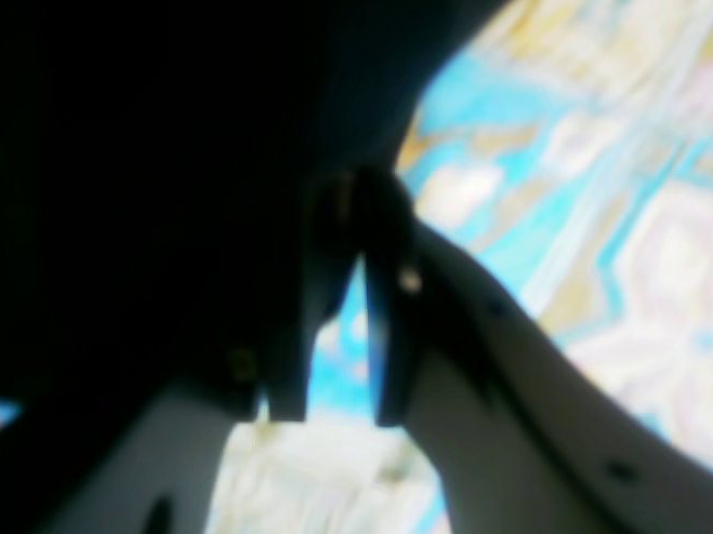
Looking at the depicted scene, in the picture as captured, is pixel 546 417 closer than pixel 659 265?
Yes

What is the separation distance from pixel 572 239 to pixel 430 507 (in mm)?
81

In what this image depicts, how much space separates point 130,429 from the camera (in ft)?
0.199

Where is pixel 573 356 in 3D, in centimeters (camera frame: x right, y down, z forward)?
(5.1, 2.1, 14.4)

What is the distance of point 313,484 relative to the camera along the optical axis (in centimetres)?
15.3

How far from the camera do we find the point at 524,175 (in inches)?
4.88

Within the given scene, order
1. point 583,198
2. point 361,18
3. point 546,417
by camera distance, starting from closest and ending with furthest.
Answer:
point 546,417 < point 361,18 < point 583,198

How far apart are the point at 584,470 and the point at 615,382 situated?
0.101 meters

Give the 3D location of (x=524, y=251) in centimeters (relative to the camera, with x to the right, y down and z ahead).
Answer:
(3.6, -0.4, 13.1)

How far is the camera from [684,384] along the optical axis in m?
0.151

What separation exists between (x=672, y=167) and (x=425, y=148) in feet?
0.175

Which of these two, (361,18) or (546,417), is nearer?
(546,417)

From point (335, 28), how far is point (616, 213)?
0.073 m

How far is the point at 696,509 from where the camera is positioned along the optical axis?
0.053 metres

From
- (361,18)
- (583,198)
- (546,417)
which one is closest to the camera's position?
(546,417)

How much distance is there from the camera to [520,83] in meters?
0.116

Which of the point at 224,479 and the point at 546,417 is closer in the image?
the point at 546,417

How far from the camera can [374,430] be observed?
0.148m

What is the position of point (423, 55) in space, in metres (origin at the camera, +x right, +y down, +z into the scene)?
(0.012, -0.037, 0.104)

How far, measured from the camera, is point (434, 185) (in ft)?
0.403

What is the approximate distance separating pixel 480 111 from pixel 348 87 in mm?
29

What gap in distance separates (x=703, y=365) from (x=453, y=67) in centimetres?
9.9

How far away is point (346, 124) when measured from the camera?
0.349 feet
